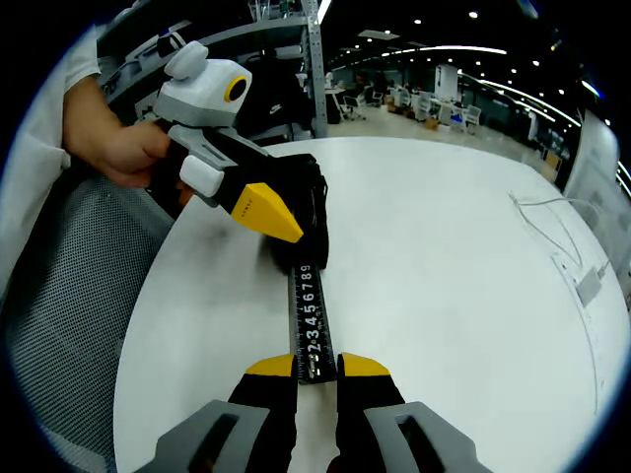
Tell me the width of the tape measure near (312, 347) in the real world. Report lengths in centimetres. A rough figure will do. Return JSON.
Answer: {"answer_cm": 2}
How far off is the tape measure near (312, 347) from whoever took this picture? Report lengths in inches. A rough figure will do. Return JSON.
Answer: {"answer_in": 4}
